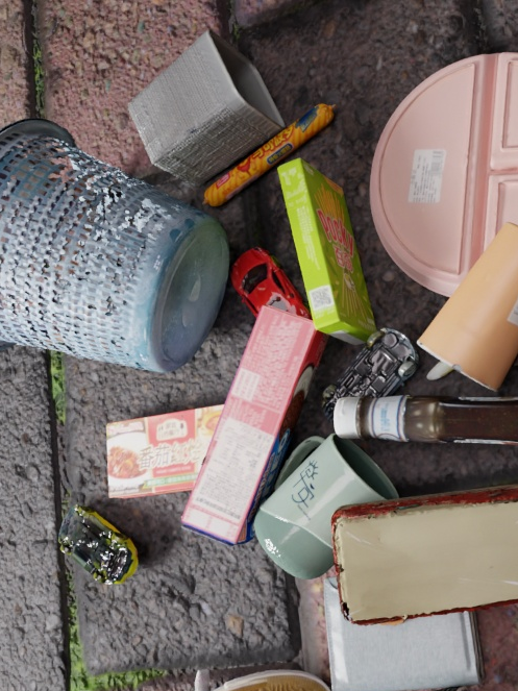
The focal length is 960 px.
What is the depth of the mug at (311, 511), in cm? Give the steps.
Opposite edges: (365, 452), (267, 556)
Physical size ≈ 12.4 cm
Size in pixels = sqrt((365 - 267)^2 + (556 - 452)^2) = 143 px
Depth = focal length * physical size / size in pixels = 960 * 12.4 / 143 = 83.2 cm
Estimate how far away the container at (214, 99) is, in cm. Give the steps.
Opposite edges: (146, 153), (257, 70)
Physical size ≈ 13.4 cm
Size in pixels = sqrt((257 - 146)^2 + (153 - 70)^2) = 139 px
Depth = focal length * physical size / size in pixels = 960 * 13.4 / 139 = 92.5 cm
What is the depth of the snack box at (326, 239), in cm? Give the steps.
Opposite edges: (303, 159), (348, 342)
Physical size ≈ 16.8 cm
Size in pixels = sqrt((348 - 303)^2 + (342 - 159)^2) = 188 px
Depth = focal length * physical size / size in pixels = 960 * 16.8 / 188 = 85.8 cm
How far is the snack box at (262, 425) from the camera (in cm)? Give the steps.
Opposite edges: (295, 314), (212, 538)
Physical size ≈ 21.1 cm
Size in pixels = sqrt((295 - 212)^2 + (538 - 314)^2) = 239 px
Depth = focal length * physical size / size in pixels = 960 * 21.1 / 239 = 84.8 cm
